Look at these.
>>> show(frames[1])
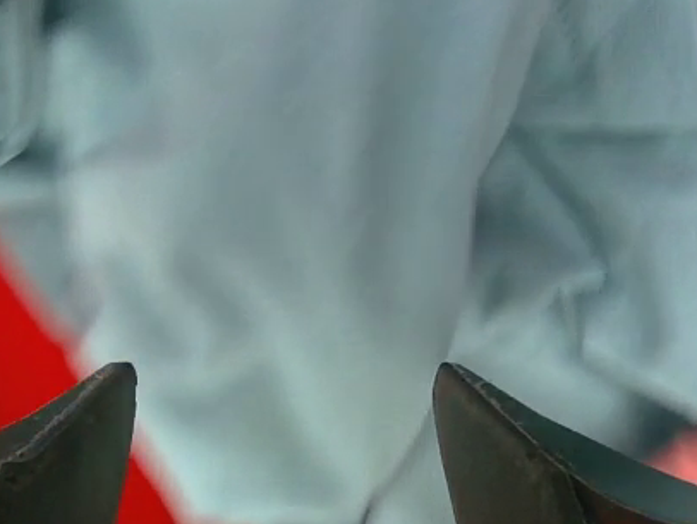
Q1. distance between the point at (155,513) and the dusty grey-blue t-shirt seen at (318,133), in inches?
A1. 4.6 inches

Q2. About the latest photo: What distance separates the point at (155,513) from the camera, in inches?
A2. 7.4 inches

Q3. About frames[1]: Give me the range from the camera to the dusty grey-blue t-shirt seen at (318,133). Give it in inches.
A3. 6.6 inches

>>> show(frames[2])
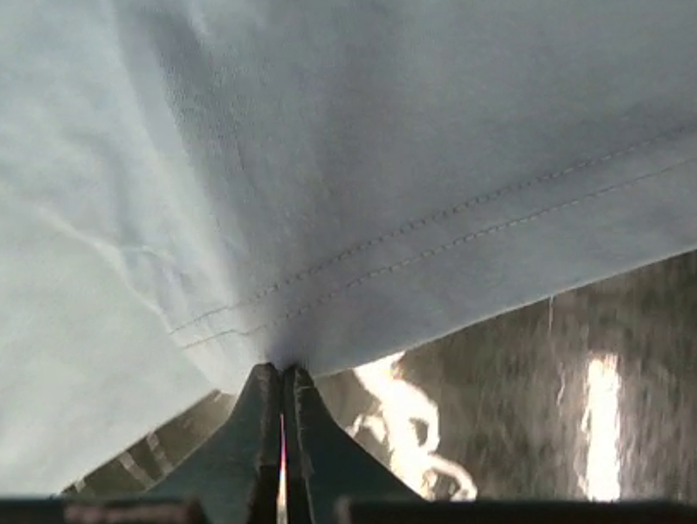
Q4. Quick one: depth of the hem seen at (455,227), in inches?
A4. 6.7 inches

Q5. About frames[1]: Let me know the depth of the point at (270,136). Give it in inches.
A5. 6.7 inches

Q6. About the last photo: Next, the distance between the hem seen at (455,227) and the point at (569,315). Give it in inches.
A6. 2.1 inches

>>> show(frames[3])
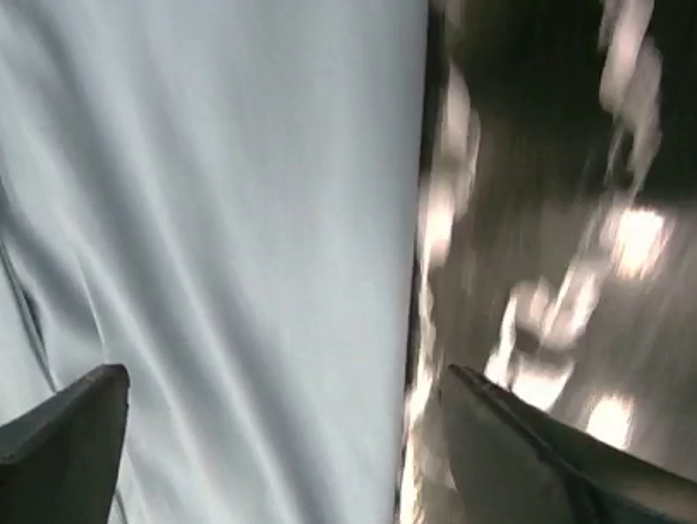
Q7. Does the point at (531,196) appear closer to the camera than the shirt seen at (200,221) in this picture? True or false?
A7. true

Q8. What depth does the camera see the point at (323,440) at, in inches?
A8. 9.8 inches

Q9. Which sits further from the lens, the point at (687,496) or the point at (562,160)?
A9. the point at (562,160)

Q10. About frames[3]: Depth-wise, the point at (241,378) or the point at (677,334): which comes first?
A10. the point at (677,334)

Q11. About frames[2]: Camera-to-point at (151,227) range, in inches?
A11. 8.3 inches

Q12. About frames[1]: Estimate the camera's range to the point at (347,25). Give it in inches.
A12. 6.3 inches

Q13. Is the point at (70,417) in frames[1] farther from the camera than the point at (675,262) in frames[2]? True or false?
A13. false

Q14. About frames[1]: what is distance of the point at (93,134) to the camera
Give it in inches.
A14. 7.1 inches

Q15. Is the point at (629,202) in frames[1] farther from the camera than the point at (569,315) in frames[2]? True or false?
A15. false

